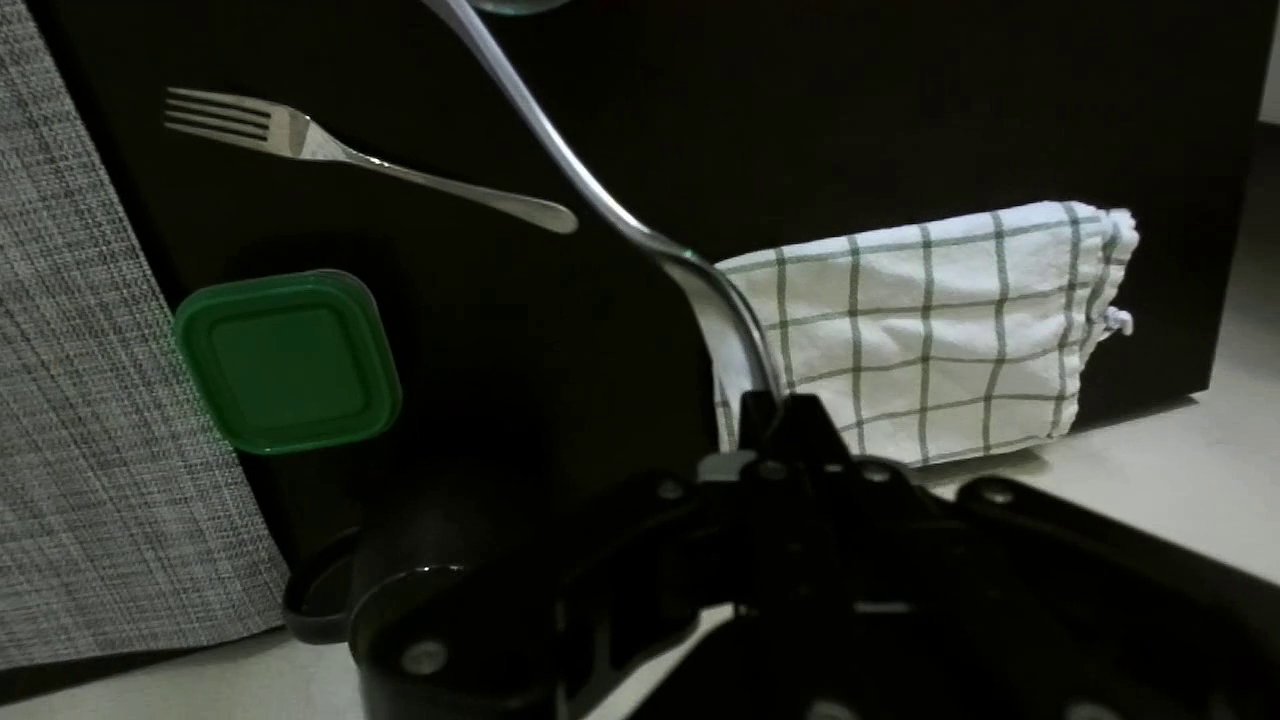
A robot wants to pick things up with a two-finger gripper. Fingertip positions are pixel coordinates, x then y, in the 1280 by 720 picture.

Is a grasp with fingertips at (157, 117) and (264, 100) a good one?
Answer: No

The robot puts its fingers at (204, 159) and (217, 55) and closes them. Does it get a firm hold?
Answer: Yes

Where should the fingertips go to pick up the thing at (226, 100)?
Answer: [[202, 156], [217, 58]]

